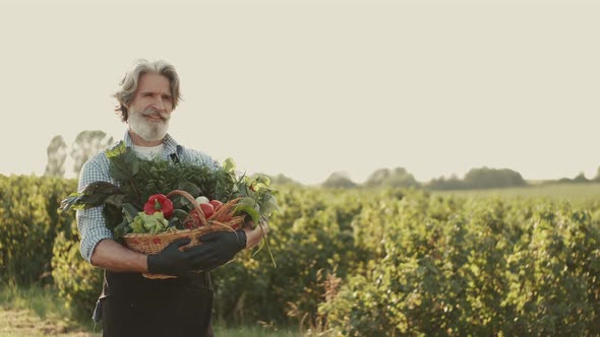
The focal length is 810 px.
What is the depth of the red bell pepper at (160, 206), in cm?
370.1
